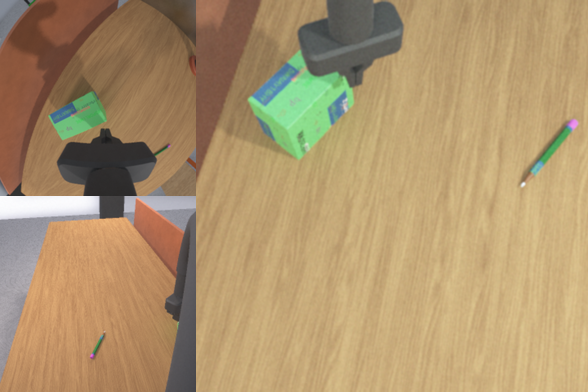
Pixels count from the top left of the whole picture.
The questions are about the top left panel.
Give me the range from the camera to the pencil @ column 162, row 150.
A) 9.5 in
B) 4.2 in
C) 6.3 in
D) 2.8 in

A)

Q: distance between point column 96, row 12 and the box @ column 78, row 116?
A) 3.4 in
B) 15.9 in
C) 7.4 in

B)

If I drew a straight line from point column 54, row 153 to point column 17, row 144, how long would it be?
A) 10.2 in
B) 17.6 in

A)

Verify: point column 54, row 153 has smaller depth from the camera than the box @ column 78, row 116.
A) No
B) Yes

A)

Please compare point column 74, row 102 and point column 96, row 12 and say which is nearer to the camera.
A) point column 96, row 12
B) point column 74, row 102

B)

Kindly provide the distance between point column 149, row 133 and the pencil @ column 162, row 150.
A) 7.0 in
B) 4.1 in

B)

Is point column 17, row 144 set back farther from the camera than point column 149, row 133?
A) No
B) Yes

B)

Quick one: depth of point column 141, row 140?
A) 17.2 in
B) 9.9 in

B)

